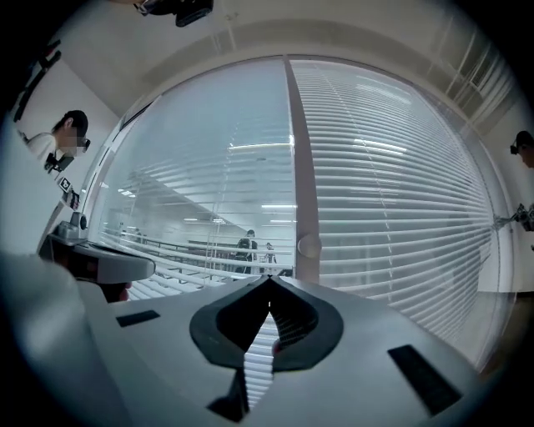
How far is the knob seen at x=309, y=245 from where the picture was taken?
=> It's 17.4 centimeters away.
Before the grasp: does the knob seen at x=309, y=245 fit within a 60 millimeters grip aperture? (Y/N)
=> Y
